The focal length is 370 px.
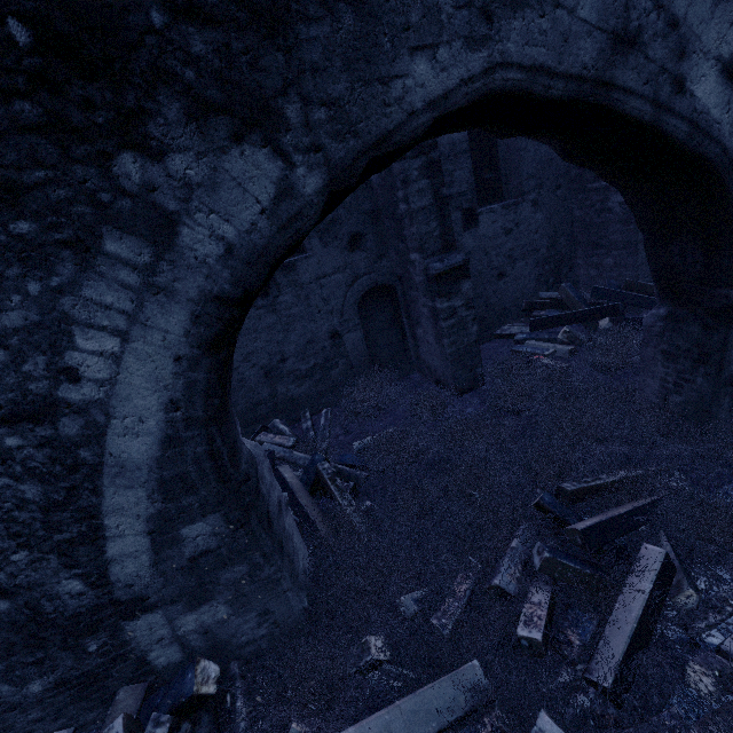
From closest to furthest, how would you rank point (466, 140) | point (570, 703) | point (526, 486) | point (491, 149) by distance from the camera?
1. point (570, 703)
2. point (526, 486)
3. point (466, 140)
4. point (491, 149)

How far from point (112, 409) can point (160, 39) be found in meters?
1.81

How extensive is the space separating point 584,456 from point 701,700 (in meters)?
2.21

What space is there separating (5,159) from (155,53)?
0.80 meters

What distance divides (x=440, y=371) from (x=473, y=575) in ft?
12.4

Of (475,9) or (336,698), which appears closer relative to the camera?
(475,9)

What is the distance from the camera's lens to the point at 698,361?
3.63 metres

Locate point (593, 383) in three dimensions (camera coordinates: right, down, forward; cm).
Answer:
(301, 22, 485)

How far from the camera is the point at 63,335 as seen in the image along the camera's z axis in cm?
189

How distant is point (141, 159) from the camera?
1735 mm

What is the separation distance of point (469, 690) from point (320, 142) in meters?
3.35

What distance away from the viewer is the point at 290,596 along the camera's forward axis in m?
2.89

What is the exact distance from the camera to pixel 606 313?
6.64 metres

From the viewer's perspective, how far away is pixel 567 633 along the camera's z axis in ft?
8.28

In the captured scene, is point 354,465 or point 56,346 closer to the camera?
point 56,346

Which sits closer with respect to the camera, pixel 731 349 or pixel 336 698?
pixel 336 698

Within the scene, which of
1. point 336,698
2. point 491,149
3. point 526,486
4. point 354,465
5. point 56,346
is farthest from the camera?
point 491,149

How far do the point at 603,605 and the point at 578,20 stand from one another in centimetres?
365

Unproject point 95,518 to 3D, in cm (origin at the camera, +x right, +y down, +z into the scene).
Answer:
(-165, 93, 223)

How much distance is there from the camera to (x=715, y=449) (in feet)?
11.8

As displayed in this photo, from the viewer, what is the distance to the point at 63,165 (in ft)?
5.46

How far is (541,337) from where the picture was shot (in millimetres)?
7160

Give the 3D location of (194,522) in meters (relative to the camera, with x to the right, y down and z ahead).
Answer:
(-1.15, 1.04, 2.44)
